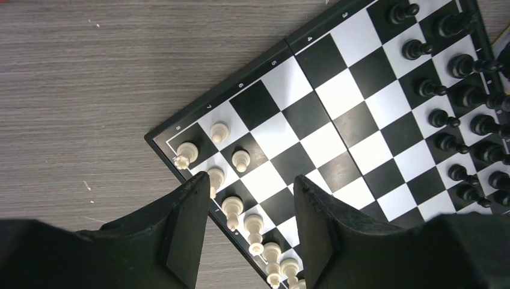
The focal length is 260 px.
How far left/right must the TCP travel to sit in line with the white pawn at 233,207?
1.7 cm left
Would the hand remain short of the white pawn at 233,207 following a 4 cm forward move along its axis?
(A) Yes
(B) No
(B)
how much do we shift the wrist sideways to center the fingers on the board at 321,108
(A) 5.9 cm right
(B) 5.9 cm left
(A)
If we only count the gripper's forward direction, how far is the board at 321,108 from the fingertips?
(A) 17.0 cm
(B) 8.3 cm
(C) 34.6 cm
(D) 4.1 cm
(B)
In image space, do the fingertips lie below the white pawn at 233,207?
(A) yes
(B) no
(B)
